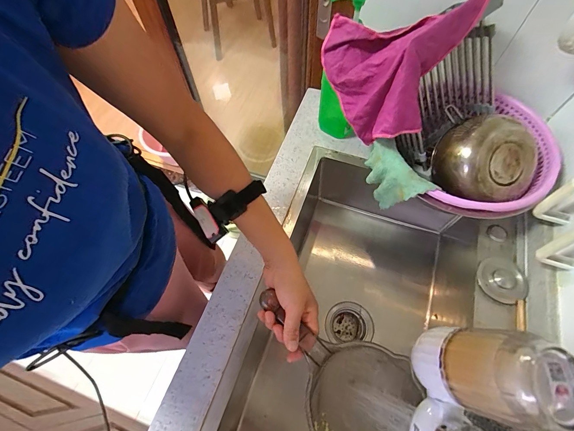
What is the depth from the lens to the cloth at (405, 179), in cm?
57.1
